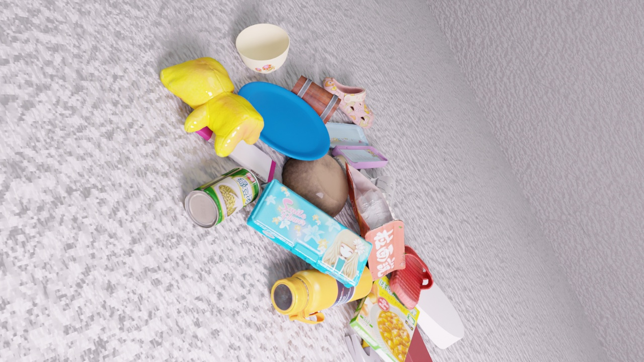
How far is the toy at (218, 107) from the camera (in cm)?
81.9
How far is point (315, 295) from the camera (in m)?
0.82
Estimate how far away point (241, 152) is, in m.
0.87
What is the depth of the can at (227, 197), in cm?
76.8
